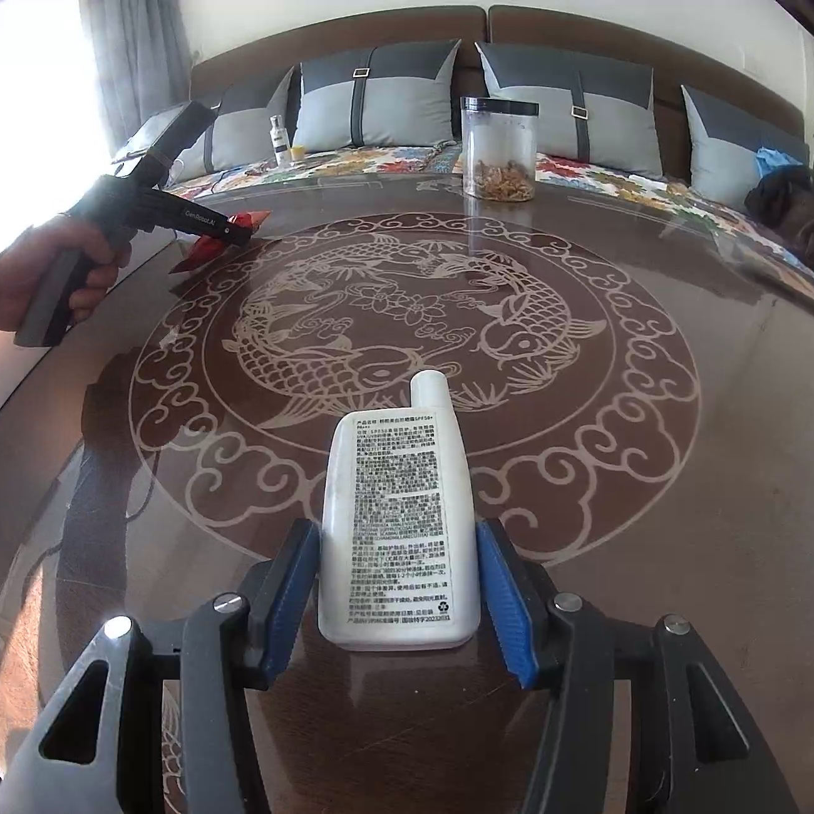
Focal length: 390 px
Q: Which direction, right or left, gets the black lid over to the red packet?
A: Left
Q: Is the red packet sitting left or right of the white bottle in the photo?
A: Left
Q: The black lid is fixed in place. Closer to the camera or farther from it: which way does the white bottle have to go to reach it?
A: Farther
